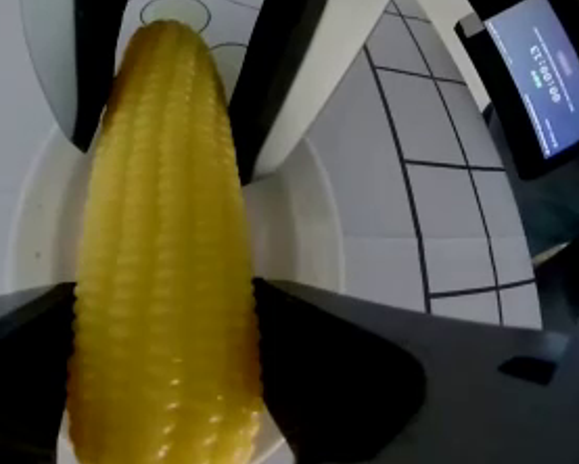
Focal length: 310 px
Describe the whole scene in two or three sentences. A yellow ear of corn fills much of the left side of the view, with black and white gripper parts around it. Beneath it is a white round dish on a white surface, with a pattern of black lines to the right. A device with a lit screen showing a timer is in the upper right corner.
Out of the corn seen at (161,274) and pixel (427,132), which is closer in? The corn seen at (161,274), I think.
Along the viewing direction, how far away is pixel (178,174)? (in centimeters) Roughly 8.8 cm.
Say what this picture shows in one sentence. The picture shows a yellow ear of corn close to the camera, between dark gripper fingers and above a white round dish.
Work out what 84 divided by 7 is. 84 divided by 7 is 12.
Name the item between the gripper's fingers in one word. Corn
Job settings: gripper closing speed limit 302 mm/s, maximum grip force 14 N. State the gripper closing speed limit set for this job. The gripper closing speed limit is 302 mm/s.
